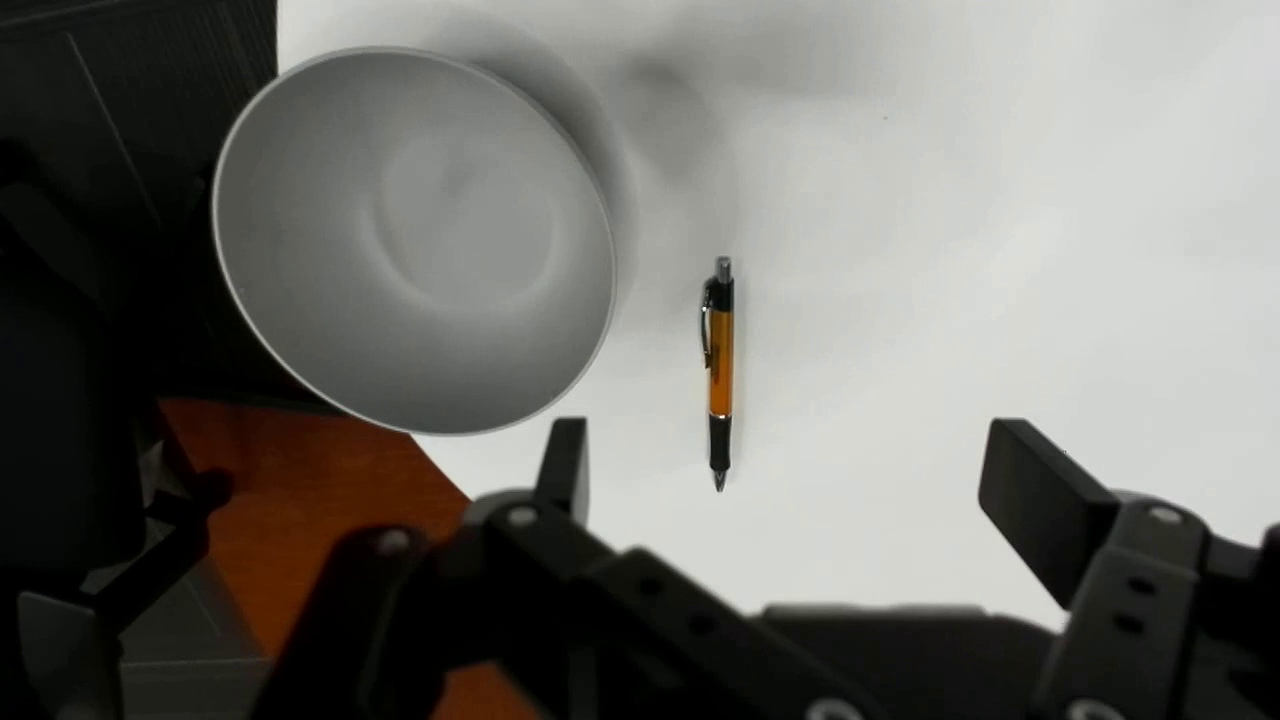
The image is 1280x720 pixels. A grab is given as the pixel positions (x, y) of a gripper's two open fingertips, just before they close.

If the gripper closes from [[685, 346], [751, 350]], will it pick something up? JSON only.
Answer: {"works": true}

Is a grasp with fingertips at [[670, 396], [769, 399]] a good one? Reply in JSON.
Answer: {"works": true}

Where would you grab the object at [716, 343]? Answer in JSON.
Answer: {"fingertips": [[688, 379], [753, 377]]}

